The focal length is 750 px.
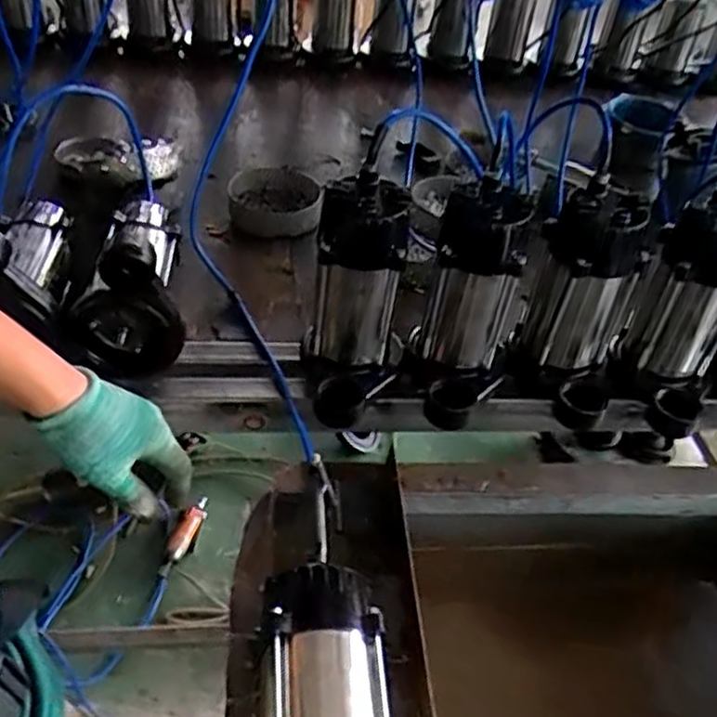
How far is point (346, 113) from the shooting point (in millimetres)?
1357

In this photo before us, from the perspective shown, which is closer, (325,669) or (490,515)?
(325,669)

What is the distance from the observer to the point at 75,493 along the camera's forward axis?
1565 millimetres

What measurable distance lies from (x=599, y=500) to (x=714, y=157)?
2.385 ft

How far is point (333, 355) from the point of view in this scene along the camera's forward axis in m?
0.845

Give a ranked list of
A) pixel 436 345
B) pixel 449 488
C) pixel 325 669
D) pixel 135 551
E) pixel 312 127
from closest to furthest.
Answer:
pixel 325 669, pixel 449 488, pixel 436 345, pixel 312 127, pixel 135 551

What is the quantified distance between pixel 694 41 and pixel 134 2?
52.34 inches

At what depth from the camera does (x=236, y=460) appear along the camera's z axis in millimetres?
1723

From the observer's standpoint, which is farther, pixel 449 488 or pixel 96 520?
pixel 96 520

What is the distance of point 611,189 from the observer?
80.6cm

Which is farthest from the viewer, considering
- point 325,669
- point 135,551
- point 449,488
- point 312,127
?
point 135,551

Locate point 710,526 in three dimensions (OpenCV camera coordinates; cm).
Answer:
(39.0, 18.6, 82.8)

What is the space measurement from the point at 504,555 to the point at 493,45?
1.058 metres

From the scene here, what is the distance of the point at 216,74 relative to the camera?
1.507 metres

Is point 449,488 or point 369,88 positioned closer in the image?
point 449,488

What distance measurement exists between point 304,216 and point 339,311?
11.76 inches

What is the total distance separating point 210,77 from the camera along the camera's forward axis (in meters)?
1.517

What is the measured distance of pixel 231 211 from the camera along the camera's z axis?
1090 millimetres

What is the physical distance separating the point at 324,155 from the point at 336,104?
0.630 ft

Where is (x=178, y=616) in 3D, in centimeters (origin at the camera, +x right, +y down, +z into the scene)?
(-34.8, 49.8, 144.5)

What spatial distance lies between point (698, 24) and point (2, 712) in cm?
195.7

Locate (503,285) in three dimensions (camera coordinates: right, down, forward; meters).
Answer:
(0.151, -0.076, 0.776)

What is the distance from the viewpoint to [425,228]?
1.096m
